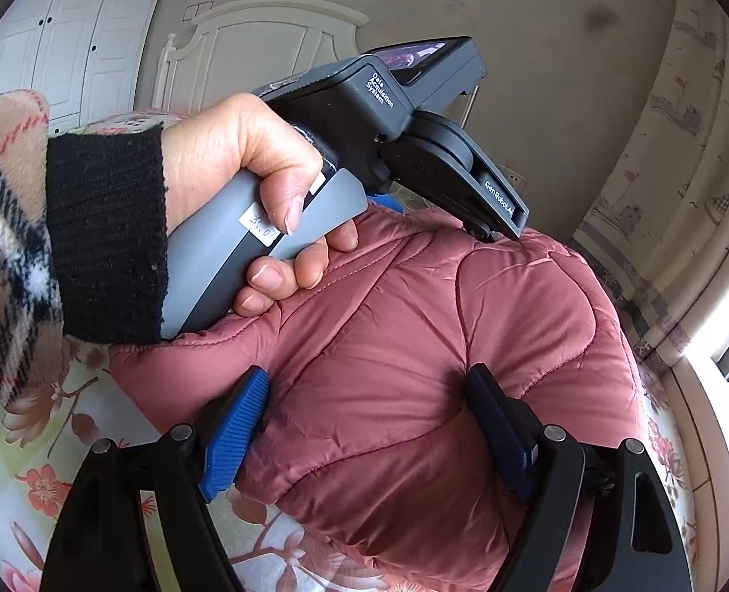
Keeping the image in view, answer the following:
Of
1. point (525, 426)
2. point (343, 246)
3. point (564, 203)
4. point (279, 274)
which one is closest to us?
point (525, 426)

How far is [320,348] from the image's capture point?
0.382 feet

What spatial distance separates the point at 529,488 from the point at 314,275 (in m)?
0.110

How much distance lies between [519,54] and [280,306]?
3.733 ft

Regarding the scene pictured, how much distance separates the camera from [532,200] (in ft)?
3.043

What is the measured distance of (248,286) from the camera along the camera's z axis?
0.119 metres

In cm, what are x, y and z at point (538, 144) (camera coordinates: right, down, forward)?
(59.2, -51.5, 82.7)

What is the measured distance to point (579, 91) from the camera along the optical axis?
2.169ft

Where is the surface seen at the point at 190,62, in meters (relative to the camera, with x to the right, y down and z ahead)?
(-0.915, -1.224, 1.049)

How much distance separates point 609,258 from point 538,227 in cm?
38.3

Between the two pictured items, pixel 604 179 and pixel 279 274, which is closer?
pixel 279 274

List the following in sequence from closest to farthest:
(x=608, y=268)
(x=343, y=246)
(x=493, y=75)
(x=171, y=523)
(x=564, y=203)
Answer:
(x=171, y=523) → (x=343, y=246) → (x=608, y=268) → (x=493, y=75) → (x=564, y=203)

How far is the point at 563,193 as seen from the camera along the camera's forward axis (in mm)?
866

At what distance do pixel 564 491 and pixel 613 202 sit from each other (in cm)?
87.3

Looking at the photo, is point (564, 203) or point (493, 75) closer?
point (493, 75)

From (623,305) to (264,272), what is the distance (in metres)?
0.739

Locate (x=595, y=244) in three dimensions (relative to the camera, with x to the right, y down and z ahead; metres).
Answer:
(0.626, -0.140, 0.649)

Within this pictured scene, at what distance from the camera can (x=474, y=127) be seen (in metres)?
0.885

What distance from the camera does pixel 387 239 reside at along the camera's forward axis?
15.1cm

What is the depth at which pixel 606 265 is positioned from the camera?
0.616 metres

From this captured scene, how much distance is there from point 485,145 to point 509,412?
105.6 cm

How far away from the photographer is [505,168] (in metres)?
0.915

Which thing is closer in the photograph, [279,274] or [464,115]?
[279,274]
